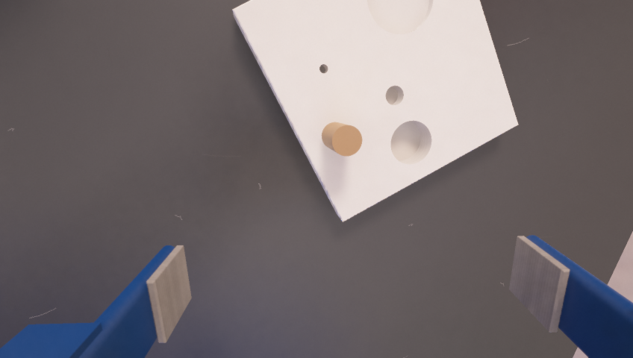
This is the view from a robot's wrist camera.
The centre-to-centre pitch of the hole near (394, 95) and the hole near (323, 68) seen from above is 1.5 inches.
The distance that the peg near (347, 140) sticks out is 0.9 inches.
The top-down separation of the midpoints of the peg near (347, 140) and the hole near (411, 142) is 1.6 inches.
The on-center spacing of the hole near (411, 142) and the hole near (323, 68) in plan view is 2.3 inches.
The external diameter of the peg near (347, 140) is 0.5 inches.
